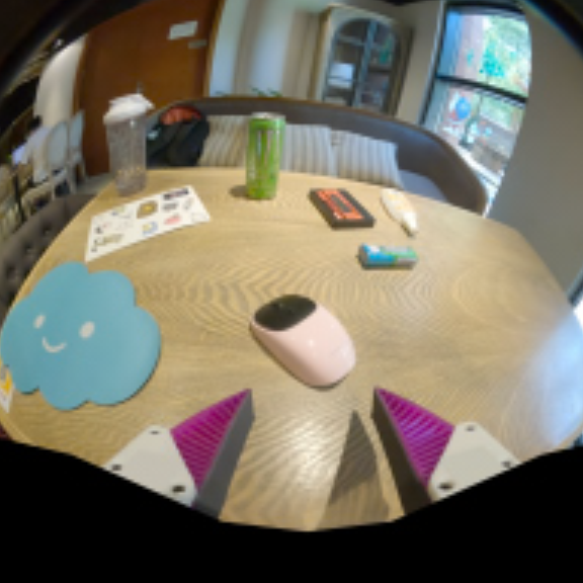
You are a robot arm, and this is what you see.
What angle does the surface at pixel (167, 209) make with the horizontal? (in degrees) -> 1 degree
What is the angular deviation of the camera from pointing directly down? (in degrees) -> 44 degrees
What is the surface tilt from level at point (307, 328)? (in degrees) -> 6 degrees
